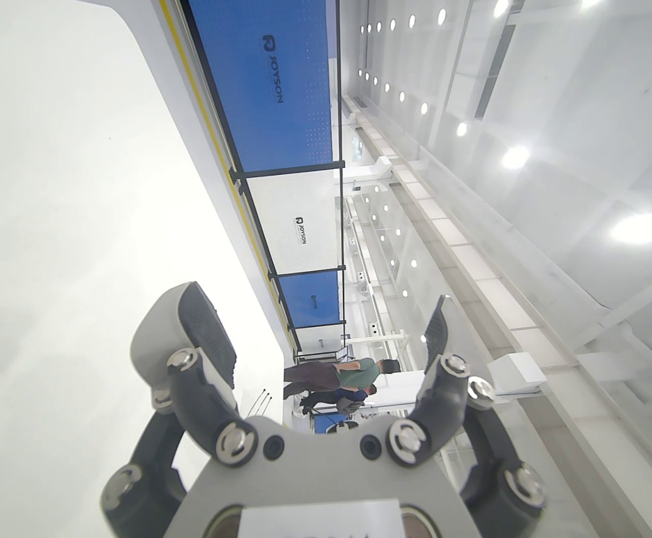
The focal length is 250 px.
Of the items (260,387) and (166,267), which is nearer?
(166,267)

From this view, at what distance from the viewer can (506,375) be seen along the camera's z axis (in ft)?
8.12

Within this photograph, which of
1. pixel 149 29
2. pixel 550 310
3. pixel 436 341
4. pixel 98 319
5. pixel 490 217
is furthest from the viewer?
pixel 490 217

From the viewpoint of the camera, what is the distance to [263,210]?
2.38 m

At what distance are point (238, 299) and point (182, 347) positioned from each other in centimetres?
53.8

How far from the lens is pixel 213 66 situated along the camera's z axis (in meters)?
1.63

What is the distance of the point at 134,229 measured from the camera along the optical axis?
0.893 feet

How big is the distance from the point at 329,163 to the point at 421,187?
3.05 m

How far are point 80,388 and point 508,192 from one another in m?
3.79

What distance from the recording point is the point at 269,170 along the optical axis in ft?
6.97

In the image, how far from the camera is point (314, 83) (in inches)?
67.36

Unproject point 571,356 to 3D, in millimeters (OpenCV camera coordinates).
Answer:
(2679, 830, 2361)

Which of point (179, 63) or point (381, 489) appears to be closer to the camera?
point (381, 489)

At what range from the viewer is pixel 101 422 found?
0.21m

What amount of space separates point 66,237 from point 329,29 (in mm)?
2123

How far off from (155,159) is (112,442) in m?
0.34

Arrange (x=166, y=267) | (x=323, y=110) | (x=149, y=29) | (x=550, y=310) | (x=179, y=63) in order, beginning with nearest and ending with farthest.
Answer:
(x=166, y=267) → (x=149, y=29) → (x=179, y=63) → (x=323, y=110) → (x=550, y=310)

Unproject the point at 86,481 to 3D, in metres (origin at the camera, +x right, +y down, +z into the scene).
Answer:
(-0.198, 0.173, 0.183)

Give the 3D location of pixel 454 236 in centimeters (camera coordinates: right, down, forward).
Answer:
(212.7, -64.3, 368.1)

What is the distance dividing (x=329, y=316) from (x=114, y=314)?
3066 mm

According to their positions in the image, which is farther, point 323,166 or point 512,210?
point 512,210

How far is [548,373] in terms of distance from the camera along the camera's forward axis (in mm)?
2370

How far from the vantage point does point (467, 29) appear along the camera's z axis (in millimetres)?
2838
